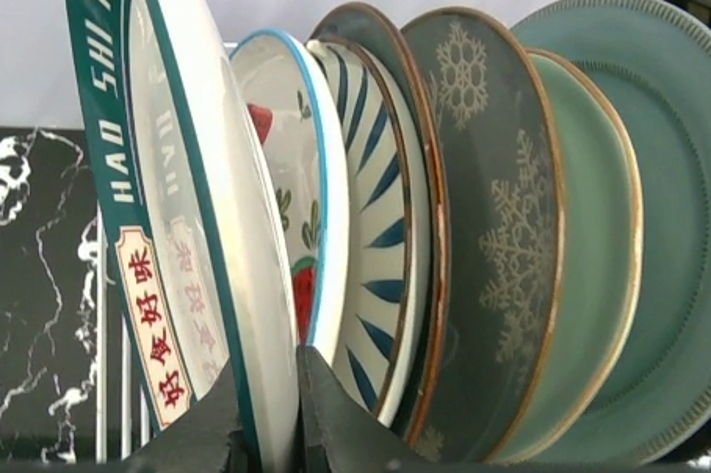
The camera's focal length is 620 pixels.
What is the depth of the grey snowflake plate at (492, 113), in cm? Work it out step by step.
Physical span: about 16.2 cm
Edge pixels: (480, 13), (494, 450)
Span in the image = sqrt((494 - 480)^2 + (450 - 13)^2) = 437 px
Depth = focal length * physical span / span in the image = 620 * 16.2 / 437 = 23.0 cm
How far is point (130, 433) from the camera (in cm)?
34.8
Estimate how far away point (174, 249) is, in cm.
22.0
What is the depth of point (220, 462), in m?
0.079
